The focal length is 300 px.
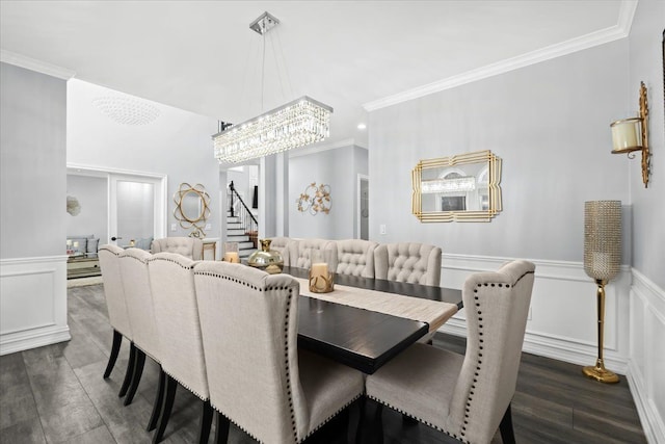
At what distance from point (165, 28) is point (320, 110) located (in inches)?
52.2

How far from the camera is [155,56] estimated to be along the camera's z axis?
2705mm

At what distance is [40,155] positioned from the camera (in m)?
2.90

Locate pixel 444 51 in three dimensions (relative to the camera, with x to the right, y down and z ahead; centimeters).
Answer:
(99, -150, 266)

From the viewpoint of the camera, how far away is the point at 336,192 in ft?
19.3

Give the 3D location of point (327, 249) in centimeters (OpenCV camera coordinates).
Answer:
(-4, 25, 277)

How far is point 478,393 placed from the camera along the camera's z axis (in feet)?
3.56

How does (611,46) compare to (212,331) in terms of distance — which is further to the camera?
(611,46)

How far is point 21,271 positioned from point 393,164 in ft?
12.8

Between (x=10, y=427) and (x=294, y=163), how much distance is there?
558cm

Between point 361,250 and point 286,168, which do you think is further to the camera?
point 286,168

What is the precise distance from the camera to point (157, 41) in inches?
97.3

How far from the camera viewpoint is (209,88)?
3.36 meters

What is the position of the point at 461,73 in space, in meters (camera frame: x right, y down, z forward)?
(1.30, -1.50, 3.03)

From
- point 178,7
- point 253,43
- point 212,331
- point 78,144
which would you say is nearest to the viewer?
point 212,331

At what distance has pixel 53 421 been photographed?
1.75 meters

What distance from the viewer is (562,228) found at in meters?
2.57

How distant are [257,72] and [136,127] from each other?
385 cm

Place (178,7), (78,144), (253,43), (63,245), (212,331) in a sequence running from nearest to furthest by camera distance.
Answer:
(212,331), (178,7), (253,43), (63,245), (78,144)

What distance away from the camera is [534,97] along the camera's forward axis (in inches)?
107

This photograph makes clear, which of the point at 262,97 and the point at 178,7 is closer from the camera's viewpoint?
the point at 178,7

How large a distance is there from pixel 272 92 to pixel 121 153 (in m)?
3.68

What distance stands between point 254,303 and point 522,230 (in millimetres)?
2679
